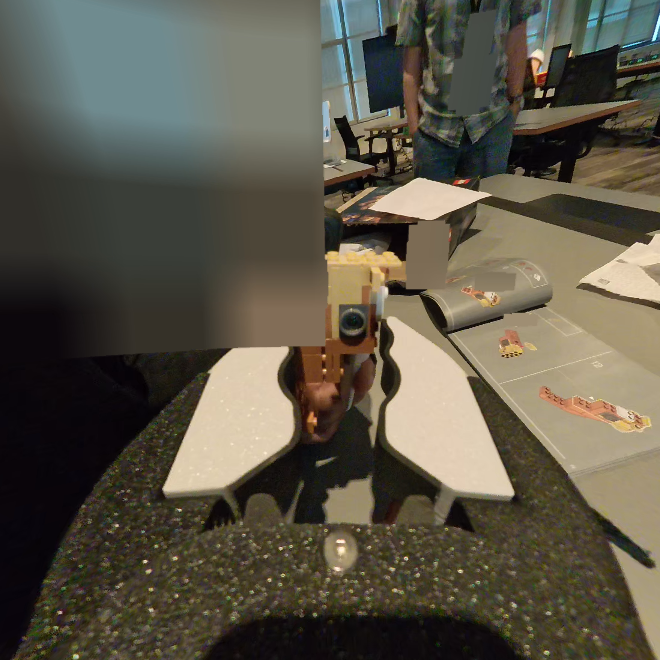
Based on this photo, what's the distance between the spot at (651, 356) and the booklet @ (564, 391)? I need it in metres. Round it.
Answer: It's about 0.10 m.
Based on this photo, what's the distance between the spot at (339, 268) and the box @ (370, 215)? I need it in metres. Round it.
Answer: My estimate is 0.49 m.
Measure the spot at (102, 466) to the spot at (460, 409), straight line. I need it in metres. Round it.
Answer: Approximately 0.26 m.
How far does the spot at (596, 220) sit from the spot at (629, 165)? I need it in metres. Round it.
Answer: I'd say 3.87 m.
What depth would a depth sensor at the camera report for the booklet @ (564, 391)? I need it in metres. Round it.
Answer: Maybe 0.26 m.
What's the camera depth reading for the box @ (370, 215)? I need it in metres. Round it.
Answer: 0.56 m, roughly.
